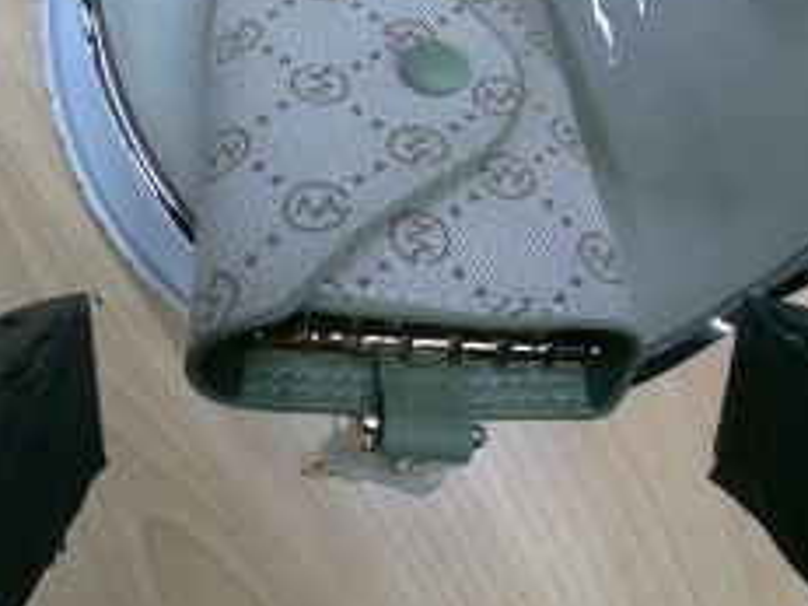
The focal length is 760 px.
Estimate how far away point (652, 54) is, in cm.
14.7
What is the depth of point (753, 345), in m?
0.088
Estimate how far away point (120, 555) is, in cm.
19.6
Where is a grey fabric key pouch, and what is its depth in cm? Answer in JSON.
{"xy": [410, 299], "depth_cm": 9.9}
